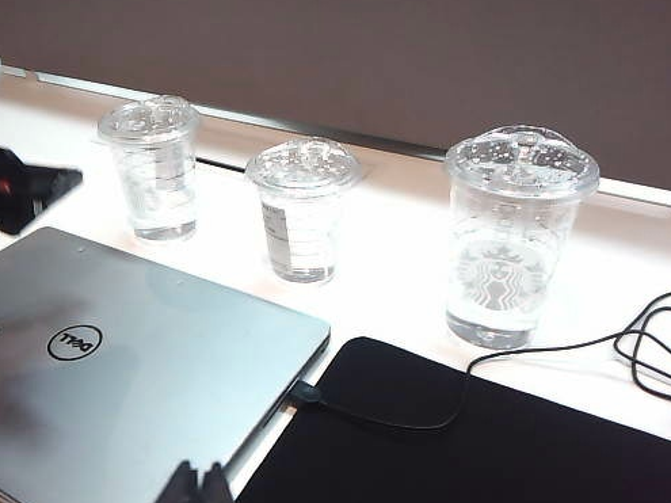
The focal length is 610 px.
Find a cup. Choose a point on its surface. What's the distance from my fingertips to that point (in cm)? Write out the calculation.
Where the fingertips would meet: at (203, 488), depth: about 9.6 cm
Cup: at (148, 170), depth: about 56.6 cm
Forward = object depth - fingertip depth = 56.6 - 9.6 = 47.0 cm
Right of the fingertips: about -9.5 cm
Down from the fingertips: about -11.0 cm
Straight-line distance = sqrt(forward^2 + right^2 + down^2) = sqrt(47.0^2 + (-9.5)^2 + (-11.0)^2) = 49.2 cm
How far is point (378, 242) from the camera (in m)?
0.609
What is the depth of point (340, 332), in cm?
49.6
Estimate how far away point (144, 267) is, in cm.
54.7
